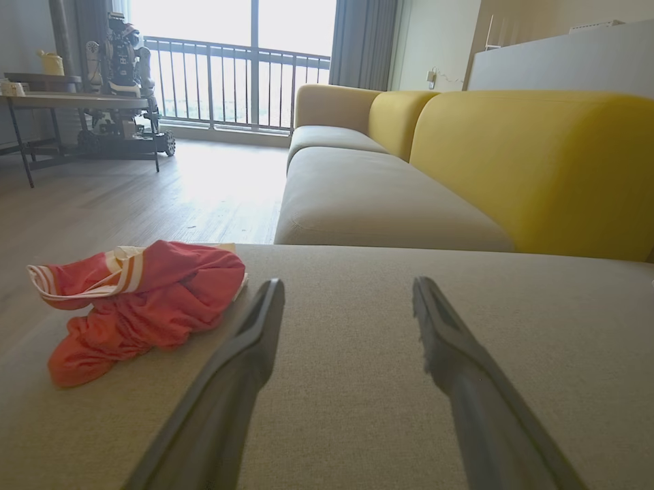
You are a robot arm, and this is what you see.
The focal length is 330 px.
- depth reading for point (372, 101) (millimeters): 2845
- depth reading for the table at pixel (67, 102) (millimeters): 1881
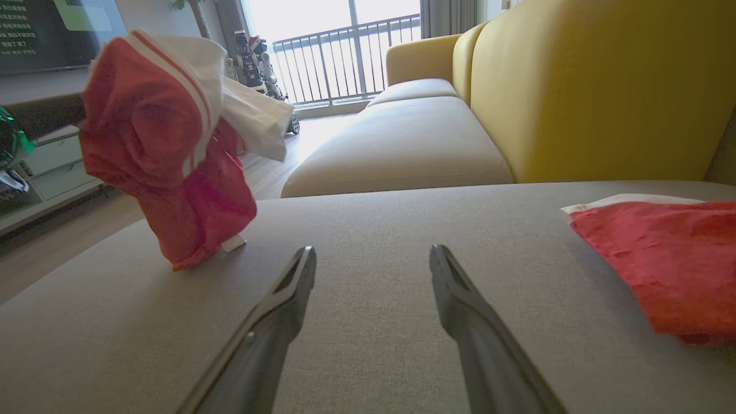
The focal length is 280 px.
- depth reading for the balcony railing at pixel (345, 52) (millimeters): 3701
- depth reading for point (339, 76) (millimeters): 3852
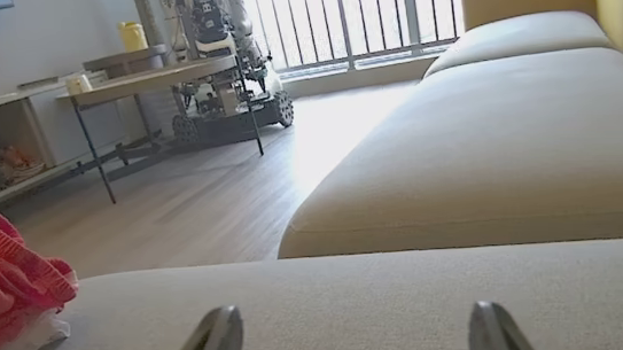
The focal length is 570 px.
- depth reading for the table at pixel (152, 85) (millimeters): 2452
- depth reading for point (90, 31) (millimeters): 3597
